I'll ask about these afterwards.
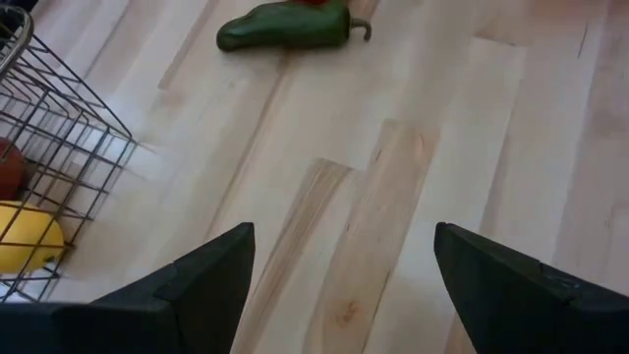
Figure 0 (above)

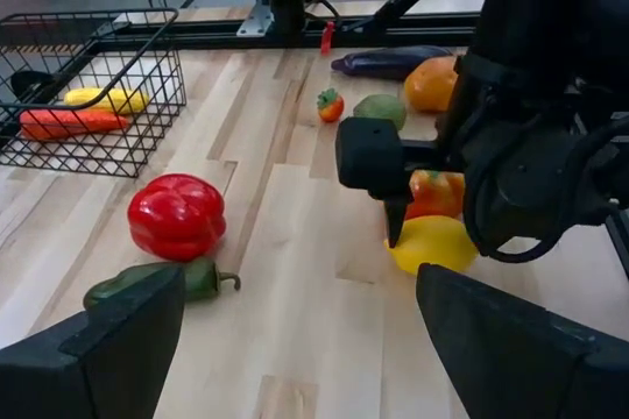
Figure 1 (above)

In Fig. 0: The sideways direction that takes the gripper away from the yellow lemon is right.
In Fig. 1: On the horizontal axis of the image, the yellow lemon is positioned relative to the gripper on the right.
